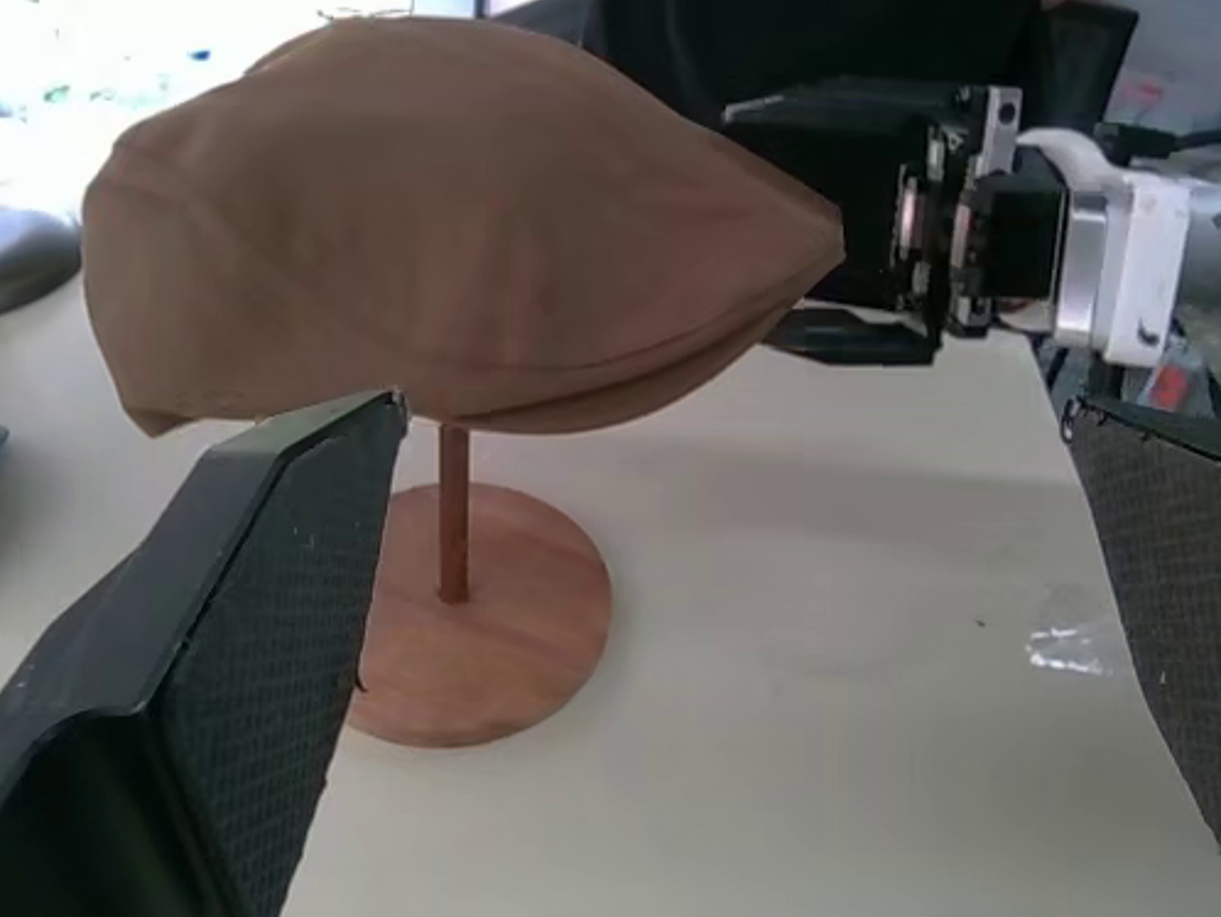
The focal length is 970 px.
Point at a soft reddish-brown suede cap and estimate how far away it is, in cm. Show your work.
Position in the image: (447, 212)
Edges: (84, 227), (837, 223)
Size in the image = √((837 - 84)² + (227 - 223)²) = 753 px
Actual size ≈ 20.1 cm
Depth = focal length × actual size / size in the image = 970 × 20.1 / 753 = 25.9 cm
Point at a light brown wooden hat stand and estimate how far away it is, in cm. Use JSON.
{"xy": [491, 606], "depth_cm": 41.1}
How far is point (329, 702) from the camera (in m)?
0.083
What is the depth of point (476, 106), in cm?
26.0
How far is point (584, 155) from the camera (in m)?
0.258
